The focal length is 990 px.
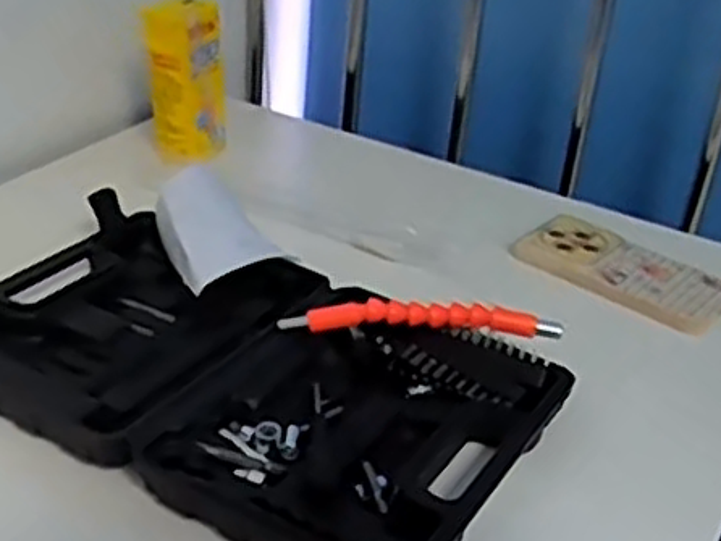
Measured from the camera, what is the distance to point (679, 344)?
724mm

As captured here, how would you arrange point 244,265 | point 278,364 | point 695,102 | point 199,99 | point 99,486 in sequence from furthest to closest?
point 695,102 > point 199,99 > point 244,265 > point 278,364 > point 99,486

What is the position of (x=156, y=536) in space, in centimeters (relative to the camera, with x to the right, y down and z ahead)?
(-10.2, 13.3, 49.2)

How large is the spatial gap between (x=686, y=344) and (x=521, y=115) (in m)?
0.364

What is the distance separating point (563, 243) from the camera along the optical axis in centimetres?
77.9

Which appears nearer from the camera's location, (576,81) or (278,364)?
(278,364)

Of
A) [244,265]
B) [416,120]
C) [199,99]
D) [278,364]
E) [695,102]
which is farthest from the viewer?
[416,120]

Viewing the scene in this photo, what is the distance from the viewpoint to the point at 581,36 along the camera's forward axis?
3.090 feet

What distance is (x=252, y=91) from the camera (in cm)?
111.5

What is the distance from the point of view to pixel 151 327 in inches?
25.00

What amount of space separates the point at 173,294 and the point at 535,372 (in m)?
0.242

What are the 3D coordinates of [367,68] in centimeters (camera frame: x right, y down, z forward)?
(0.8, -21.1, 105.0)

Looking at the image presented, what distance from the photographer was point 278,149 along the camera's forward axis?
1.074m

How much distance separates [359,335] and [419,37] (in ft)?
1.601

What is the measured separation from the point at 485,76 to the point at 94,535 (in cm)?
65.9

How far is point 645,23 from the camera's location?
915 millimetres

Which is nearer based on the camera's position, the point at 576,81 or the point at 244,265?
the point at 244,265

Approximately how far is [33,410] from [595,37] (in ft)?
2.083

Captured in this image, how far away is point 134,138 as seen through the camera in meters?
0.869

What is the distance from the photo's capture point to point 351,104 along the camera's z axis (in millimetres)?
1073

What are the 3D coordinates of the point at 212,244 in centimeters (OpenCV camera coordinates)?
(-9.9, -1.7, 67.0)

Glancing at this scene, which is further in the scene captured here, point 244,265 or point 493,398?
point 244,265

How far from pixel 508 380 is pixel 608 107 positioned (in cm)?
47.4
